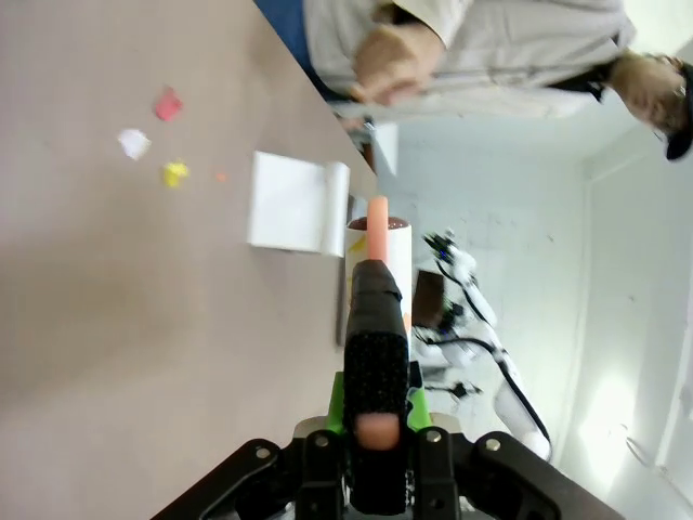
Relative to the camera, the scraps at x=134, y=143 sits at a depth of 0.234 m.
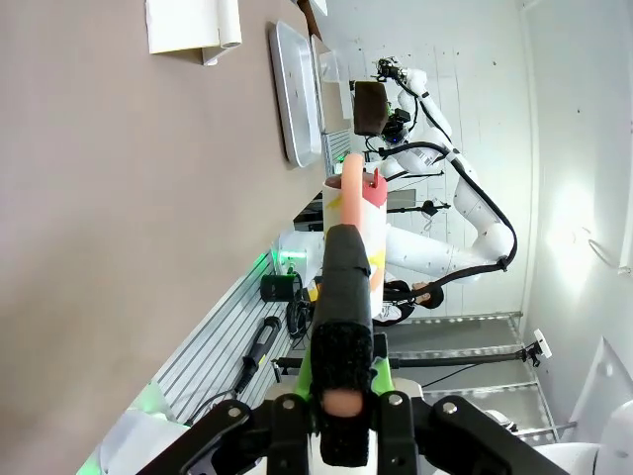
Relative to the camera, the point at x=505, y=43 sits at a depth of 3.105 m.
